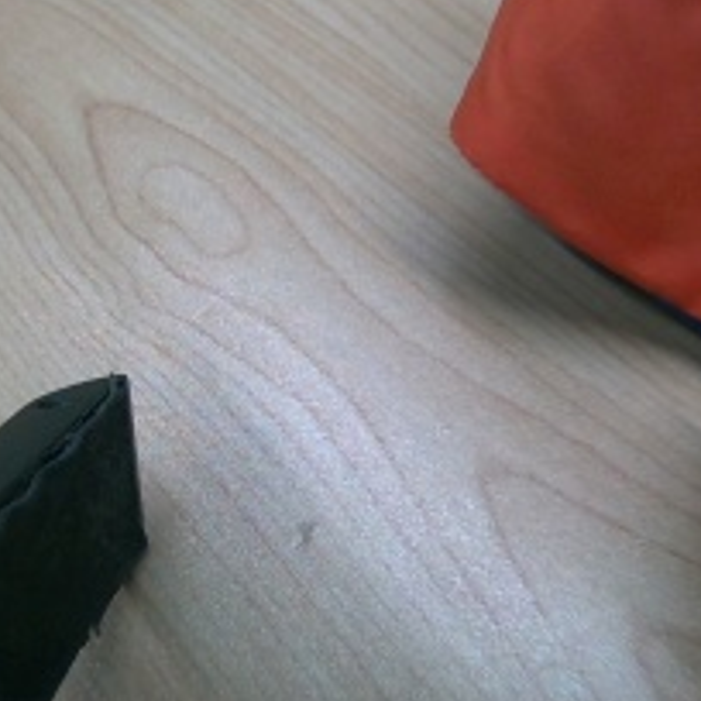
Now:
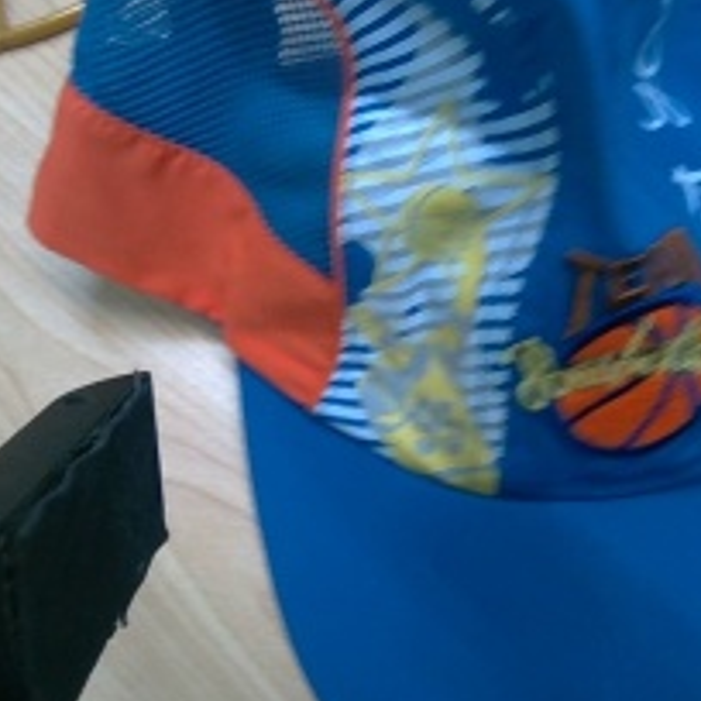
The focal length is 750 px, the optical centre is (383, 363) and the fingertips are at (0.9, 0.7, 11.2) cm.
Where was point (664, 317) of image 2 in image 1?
out of view
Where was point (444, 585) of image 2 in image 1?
out of view
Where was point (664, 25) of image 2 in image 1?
out of view
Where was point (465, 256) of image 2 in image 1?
out of view
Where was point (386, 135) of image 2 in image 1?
out of view
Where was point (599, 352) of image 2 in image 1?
out of view
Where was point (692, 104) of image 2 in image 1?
out of view
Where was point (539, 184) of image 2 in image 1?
out of view
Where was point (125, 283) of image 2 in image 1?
[595, 262]
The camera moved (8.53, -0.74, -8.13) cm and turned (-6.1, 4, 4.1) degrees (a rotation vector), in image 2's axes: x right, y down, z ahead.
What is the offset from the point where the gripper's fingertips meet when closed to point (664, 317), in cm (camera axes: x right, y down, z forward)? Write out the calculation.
Match in image 1: out of view, so can't triangulate
Depth ≈ 12.2 cm
Right of the camera = (x − centre x) × depth / focal length = (664 − 383) × 12.2 / 750 = 4.6 cm
Down from the camera = (y − centre y) × depth / focal length = (317 − 363) × 12.2 / 750 = -0.7 cm
Offset = (right, down, depth) − fingertips = (4.6, -0.7, 12.2) − (0.9, 0.7, 11.2) = (3.7, -1.4, 1.0) cm
Between the fingers? maybe
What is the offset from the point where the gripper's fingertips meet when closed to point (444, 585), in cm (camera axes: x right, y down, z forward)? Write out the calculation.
Match in image 1: out of view, so can't triangulate
Depth ≈ 16.4 cm
Right of the camera = (x − centre x) × depth / focal length = (444 − 383) × 16.4 / 750 = 1.3 cm
Down from the camera = (y − centre y) × depth / focal length = (585 − 363) × 16.4 / 750 = 4.9 cm
Offset = (right, down, depth) − fingertips = (1.3, 4.9, 16.4) − (0.9, 0.7, 11.2) = (0.4, 4.2, 5.2) cm
Between the fingers? no
